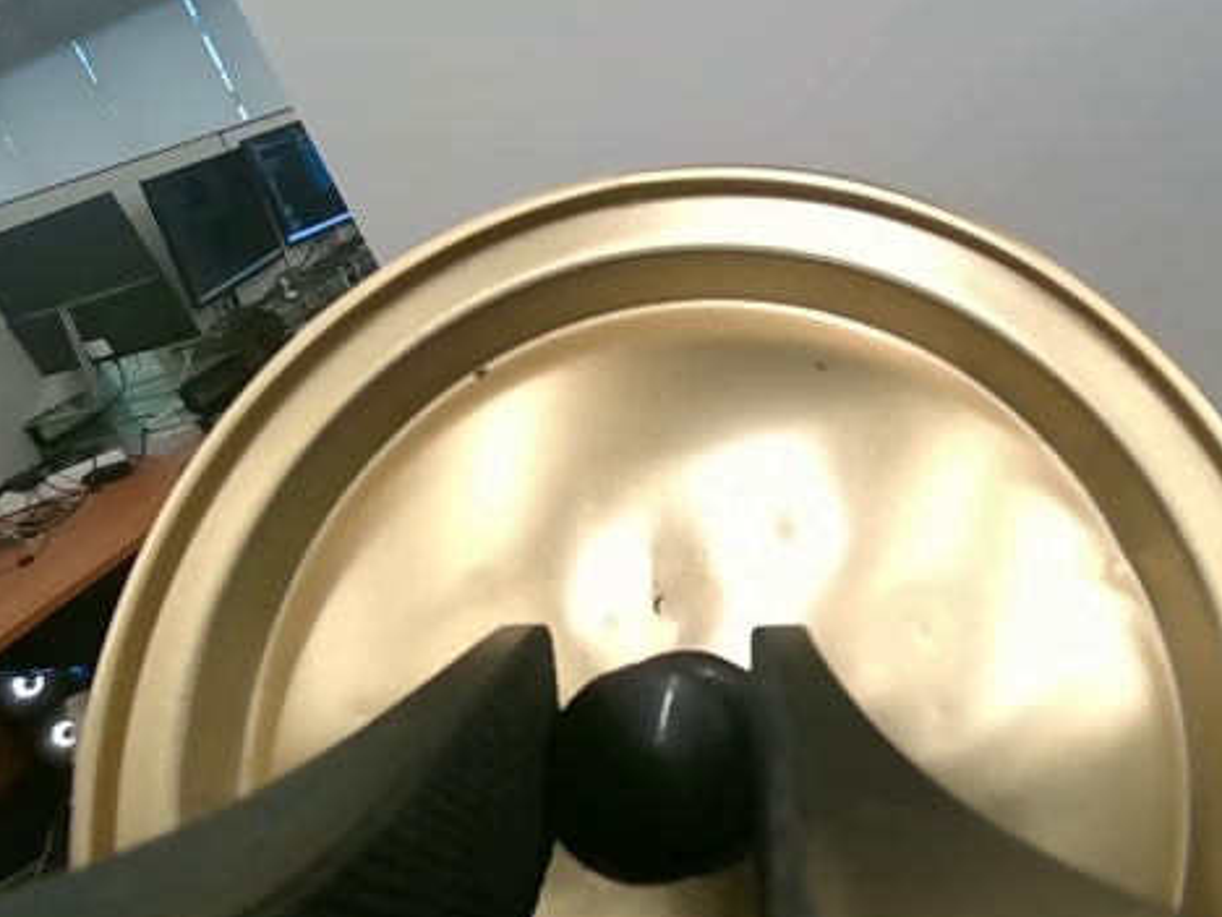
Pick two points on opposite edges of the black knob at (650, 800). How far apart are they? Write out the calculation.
True size ≈ 2.5 cm
Endpoints: (650, 659), (650, 881)
Size in pixels = 881 - 659 = 222 px
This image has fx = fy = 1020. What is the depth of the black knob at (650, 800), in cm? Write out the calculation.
Depth = focal length * true size / size in pixels = 1020 * 2.5 / 222 = 11.5 cm
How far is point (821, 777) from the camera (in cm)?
7.9
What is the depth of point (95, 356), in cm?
253.0
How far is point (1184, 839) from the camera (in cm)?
12.4
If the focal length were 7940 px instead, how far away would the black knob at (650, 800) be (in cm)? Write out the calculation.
Depth = focal length * true size / size in pixels = 7940 * 2.5 / 222 = 89.4 cm
